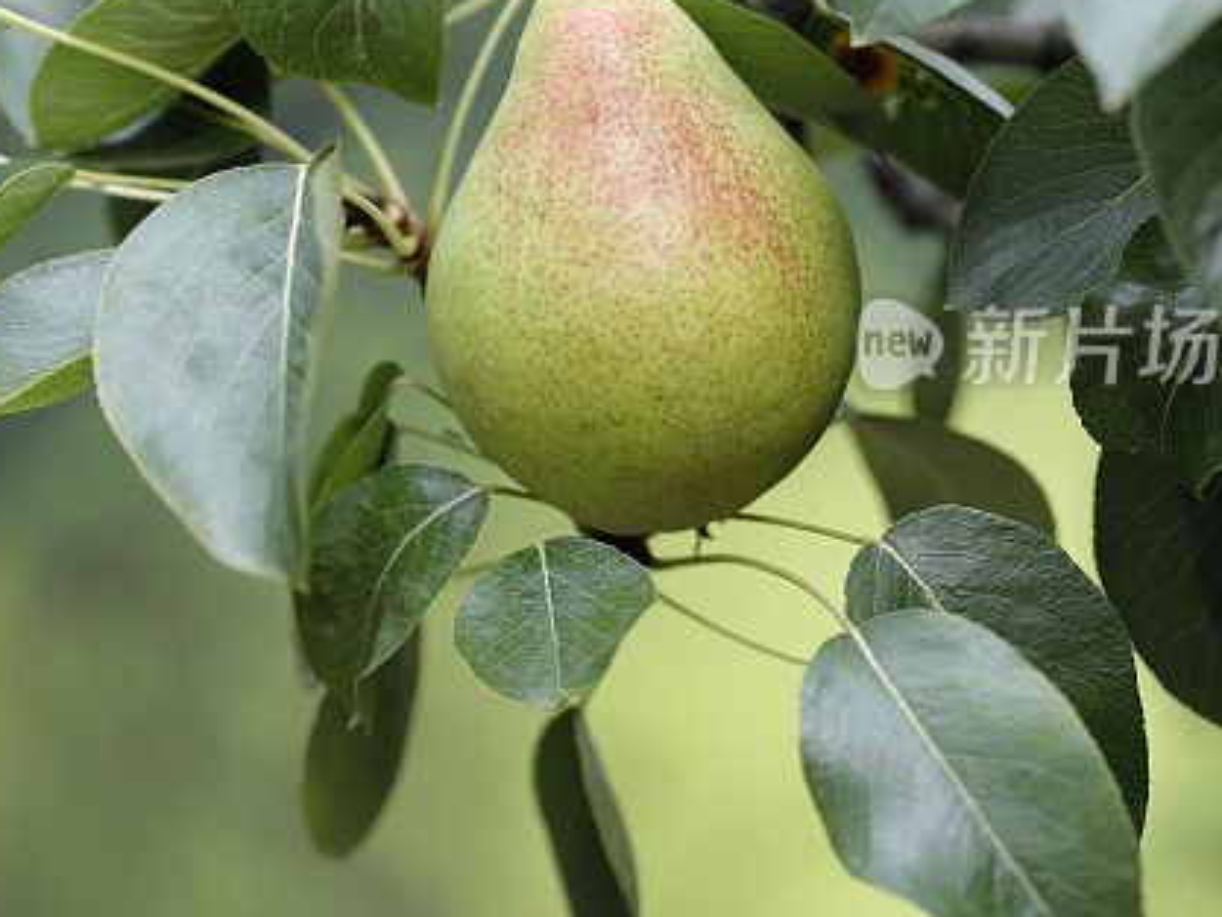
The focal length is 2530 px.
For the leaf petiole at pixel (162, 77) versus the green leaf at pixel (224, 353), closer to the camera is the green leaf.
The real-world distance between the leaf petiole at pixel (162, 77) and the green pear at pixel (637, 268) is approximately 0.113 m.
